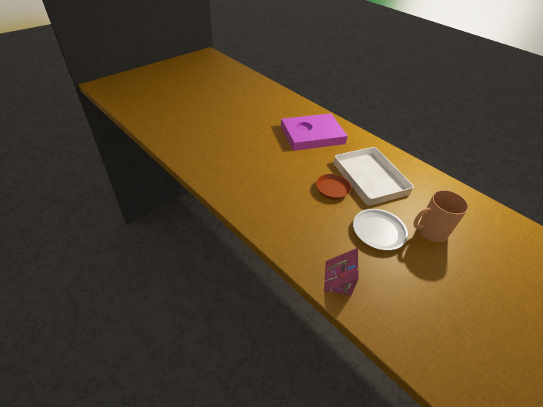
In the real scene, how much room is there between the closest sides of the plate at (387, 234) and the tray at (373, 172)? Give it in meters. 0.026 meters.
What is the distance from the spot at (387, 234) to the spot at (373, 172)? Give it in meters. 0.245 meters.
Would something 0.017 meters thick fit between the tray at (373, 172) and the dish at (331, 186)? No.
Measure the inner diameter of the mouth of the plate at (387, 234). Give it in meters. 0.128 meters.
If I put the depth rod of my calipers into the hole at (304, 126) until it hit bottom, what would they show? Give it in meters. 0.013 meters.
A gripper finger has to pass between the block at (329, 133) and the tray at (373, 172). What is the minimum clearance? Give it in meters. 0.072 meters.
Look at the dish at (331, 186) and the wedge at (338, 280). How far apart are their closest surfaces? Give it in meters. 0.204 meters.
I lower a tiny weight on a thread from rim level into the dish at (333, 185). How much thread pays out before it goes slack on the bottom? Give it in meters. 0.013 meters.
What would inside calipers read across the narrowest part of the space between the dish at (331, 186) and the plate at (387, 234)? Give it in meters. 0.065 meters.
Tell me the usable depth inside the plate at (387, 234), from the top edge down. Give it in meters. 0.011 meters.
